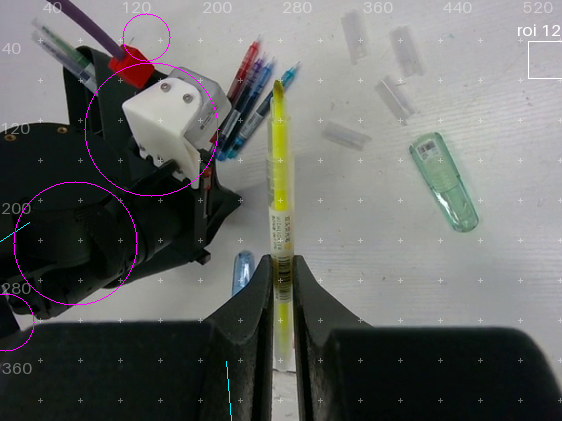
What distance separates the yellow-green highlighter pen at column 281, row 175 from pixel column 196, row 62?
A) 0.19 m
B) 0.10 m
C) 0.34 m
C)

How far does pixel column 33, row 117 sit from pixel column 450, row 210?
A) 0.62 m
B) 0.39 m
A)

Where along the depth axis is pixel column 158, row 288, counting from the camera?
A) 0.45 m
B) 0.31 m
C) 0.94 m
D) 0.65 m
A)

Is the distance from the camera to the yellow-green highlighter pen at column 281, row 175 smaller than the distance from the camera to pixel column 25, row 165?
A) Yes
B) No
A)

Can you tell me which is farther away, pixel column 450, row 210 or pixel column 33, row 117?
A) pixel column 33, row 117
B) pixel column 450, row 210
A)

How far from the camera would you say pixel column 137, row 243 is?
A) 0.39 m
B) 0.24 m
B)

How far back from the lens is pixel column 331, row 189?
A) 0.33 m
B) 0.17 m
A)

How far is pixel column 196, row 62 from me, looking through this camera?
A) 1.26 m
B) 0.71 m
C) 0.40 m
C)

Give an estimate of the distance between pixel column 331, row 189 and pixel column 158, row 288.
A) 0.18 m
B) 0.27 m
B)

